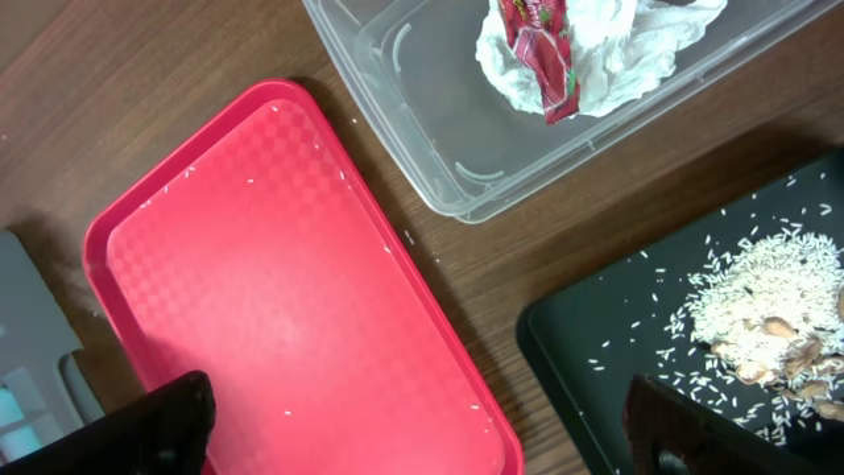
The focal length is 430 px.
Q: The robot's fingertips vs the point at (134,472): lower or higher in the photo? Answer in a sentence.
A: The robot's fingertips are higher in the photo.
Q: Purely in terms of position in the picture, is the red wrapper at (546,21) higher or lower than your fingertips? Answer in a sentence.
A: In the picture, the red wrapper at (546,21) appears higher than the fingertips.
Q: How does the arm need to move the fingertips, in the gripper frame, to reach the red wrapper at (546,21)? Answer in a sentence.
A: The displacement from the fingertips to the red wrapper at (546,21) in the end-effector frame is 8.7 centimeters right, 8.4 centimeters up and 25.9 centimeters forward.
